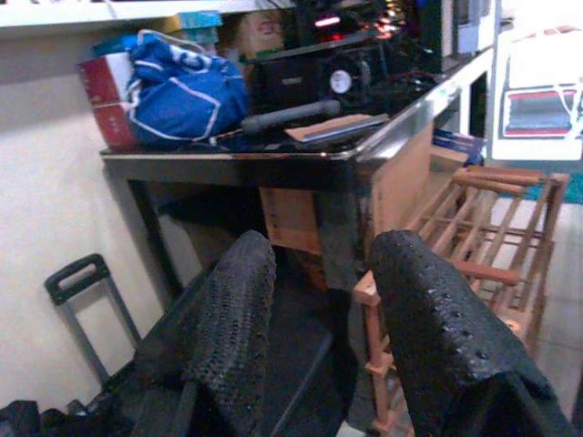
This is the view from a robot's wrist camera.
[request] Roughly how far is the spot at pixel (180, 51) from the spot at pixel (381, 24) in the actual scene?
[reply] around 572 millimeters
[request] Depth of the spot at pixel (340, 79) from the viewer?
[reply] around 811 millimeters
[request] What's the camera's distance to the spot at pixel (400, 368)?
[reply] around 83 millimeters
[request] Which is farther away in this picture, the spot at pixel (277, 36) or the spot at pixel (424, 148)?
[reply] the spot at pixel (277, 36)
[request] The spot at pixel (381, 24) — depth?
[reply] around 1036 millimeters
